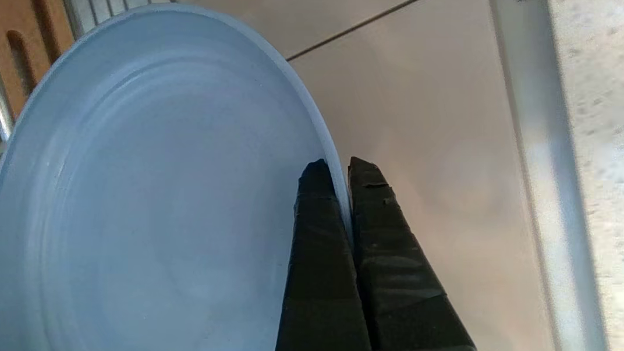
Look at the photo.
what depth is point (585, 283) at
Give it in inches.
Roughly 8.6 in.
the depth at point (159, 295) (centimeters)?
Roughly 19.7 cm.
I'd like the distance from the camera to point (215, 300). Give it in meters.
Roughly 0.186 m.
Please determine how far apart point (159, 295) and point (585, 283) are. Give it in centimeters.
Roughly 24.4 cm.
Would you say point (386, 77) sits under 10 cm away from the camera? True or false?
False.
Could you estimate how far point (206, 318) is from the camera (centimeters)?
Roughly 18.7 cm.
